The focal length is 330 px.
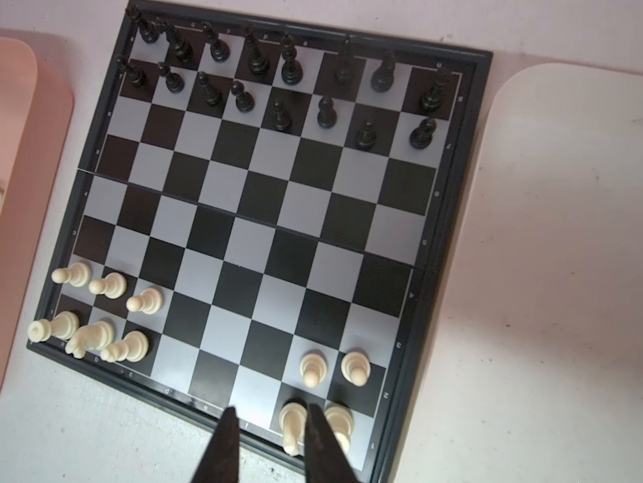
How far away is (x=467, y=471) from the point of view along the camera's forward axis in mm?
208

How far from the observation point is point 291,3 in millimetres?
238

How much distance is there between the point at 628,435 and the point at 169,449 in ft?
0.88

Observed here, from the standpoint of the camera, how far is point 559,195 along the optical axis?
0.22 meters

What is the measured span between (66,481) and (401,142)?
0.32m

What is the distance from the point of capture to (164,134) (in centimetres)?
21.2

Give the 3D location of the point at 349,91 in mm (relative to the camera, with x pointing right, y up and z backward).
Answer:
(15, 88, -210)

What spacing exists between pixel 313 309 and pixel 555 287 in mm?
139

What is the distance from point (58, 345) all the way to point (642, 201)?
1.219ft

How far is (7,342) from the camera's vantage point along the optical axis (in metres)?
0.22

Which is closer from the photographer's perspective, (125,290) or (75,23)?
(125,290)

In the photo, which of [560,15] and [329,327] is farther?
[560,15]

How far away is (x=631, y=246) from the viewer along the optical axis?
0.708 ft

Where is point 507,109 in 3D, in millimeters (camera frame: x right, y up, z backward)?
(108, 74, -216)

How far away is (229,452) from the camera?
0.07m

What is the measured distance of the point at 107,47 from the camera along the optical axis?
0.24m

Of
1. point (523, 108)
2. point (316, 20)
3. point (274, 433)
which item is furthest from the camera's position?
point (316, 20)

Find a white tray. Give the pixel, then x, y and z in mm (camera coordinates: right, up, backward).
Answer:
[604, 248], at (156, -3, -216)
